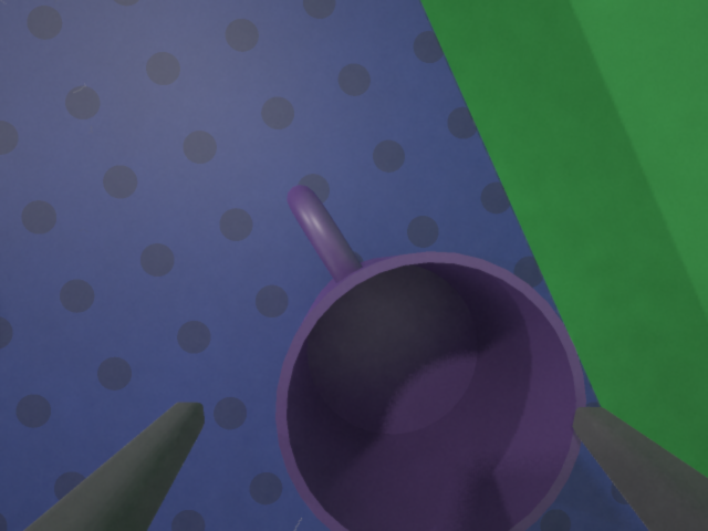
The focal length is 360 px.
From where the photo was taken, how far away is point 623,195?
0.269 m

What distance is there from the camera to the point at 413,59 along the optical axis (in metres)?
0.179

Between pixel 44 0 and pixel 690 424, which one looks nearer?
pixel 44 0

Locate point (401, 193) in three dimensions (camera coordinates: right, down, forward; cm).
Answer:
(2.3, -3.6, 18.0)

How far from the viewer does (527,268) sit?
183 millimetres

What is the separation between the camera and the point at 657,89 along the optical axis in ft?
0.701

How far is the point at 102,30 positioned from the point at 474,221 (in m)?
0.200

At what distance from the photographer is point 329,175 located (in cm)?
17.8

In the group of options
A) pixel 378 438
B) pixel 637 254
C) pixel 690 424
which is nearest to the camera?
pixel 378 438

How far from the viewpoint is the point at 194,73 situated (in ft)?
0.571

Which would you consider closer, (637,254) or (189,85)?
(189,85)

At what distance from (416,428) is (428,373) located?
0.090 feet

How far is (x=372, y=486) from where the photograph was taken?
0.130 metres

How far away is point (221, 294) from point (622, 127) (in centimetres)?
27.7

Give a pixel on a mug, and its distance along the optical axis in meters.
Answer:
(425, 392), 0.177 meters

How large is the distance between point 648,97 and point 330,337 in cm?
23.9

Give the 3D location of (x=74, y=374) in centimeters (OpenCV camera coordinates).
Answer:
(-13.2, 5.2, 17.2)

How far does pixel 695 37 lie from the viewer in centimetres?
18.5
